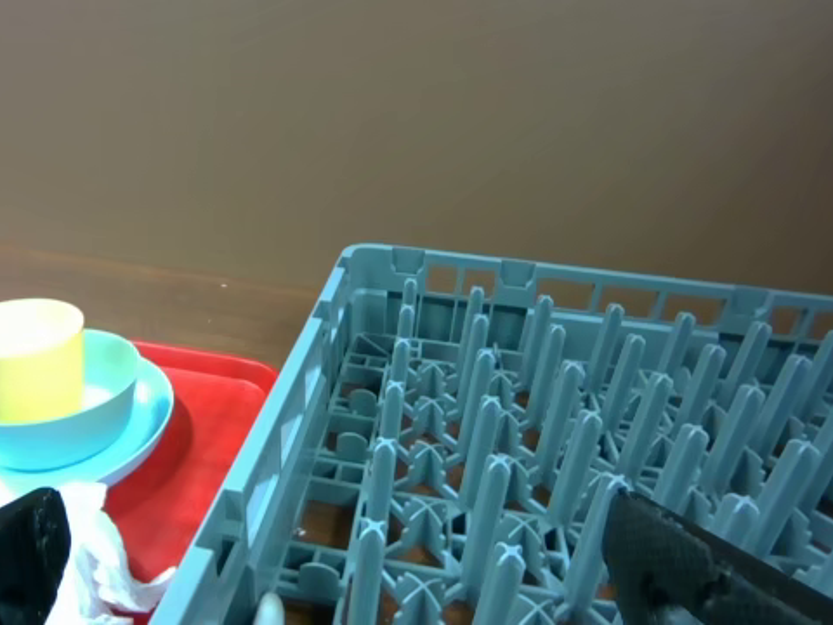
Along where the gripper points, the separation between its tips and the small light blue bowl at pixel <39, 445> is 19.1 centimetres.
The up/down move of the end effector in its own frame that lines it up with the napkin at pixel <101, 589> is 14.7 centimetres down.
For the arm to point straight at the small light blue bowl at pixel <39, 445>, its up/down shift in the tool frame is 13.6 centimetres down.
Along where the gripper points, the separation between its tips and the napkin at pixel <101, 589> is 10.4 centimetres.
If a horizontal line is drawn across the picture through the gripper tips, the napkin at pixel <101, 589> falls below it.
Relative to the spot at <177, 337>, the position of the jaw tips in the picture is lower.
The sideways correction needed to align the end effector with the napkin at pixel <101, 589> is 10.6 centimetres left.
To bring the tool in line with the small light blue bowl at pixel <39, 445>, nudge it left.
